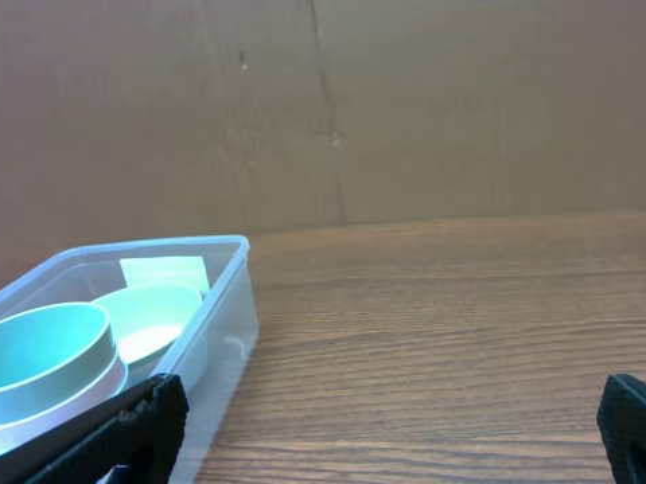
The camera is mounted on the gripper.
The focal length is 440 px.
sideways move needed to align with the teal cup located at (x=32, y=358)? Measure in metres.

left by 0.212

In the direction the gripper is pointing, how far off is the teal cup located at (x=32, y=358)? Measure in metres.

0.133

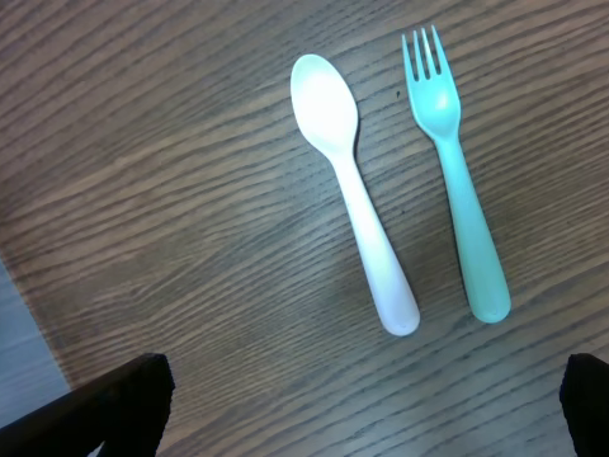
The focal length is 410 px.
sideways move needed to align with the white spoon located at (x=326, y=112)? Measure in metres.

left by 0.019

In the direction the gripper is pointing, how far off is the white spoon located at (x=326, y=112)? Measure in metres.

0.152

